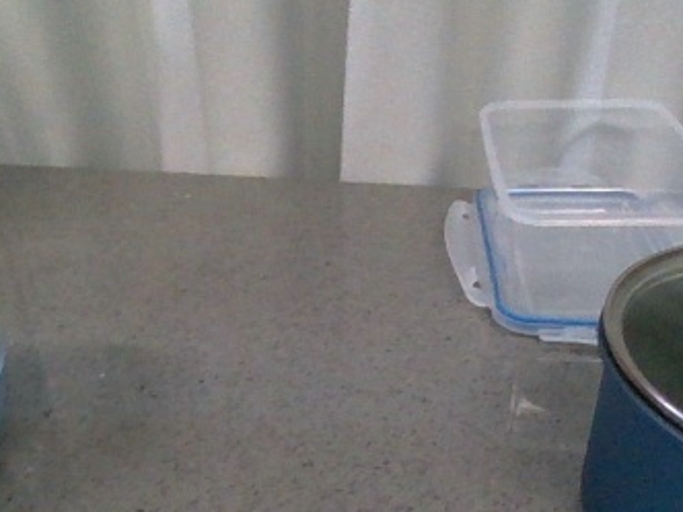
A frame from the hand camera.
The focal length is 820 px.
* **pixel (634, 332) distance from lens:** 27.9 cm.
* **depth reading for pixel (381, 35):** 61.6 cm.
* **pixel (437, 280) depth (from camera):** 51.1 cm.
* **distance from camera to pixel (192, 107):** 65.9 cm.
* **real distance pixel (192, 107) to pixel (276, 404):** 33.7 cm.
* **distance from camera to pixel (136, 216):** 60.4 cm.
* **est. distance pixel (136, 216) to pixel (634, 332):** 41.3 cm.
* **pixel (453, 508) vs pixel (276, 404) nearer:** Pixel (453, 508).
